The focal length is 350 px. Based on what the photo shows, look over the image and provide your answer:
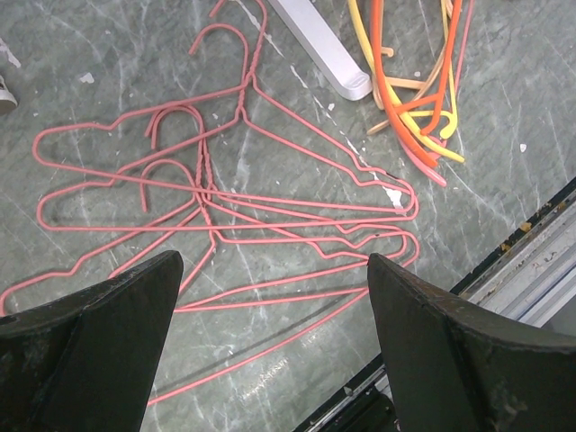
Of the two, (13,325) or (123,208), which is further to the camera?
(123,208)

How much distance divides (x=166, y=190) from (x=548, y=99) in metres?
0.470

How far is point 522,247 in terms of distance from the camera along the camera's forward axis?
428mm

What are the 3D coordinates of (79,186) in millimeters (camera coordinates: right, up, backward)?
(-212, 32, -357)

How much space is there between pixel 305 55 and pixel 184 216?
0.222 metres

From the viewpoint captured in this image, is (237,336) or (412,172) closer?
(237,336)

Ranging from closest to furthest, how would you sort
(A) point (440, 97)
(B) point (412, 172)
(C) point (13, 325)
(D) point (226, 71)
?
(C) point (13, 325) → (A) point (440, 97) → (D) point (226, 71) → (B) point (412, 172)

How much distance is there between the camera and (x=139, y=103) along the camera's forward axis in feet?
1.212

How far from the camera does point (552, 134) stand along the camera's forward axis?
432 millimetres

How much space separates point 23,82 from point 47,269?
19.2 centimetres

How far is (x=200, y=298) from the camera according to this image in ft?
1.236

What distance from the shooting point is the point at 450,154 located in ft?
1.195

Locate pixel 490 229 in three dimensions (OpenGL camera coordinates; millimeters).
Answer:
(244, -14, -421)

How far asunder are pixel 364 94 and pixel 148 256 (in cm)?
28.5

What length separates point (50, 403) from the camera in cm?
7.1

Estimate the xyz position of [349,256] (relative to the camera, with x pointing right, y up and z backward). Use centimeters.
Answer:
(7.0, -4.2, -39.8)

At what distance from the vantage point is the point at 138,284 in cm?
11.1

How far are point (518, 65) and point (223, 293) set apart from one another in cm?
44.5

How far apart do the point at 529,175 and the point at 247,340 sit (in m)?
0.391

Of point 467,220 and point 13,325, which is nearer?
point 13,325

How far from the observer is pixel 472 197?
0.418m

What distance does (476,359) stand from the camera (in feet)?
0.228

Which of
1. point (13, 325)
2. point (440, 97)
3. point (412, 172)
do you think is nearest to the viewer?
point (13, 325)
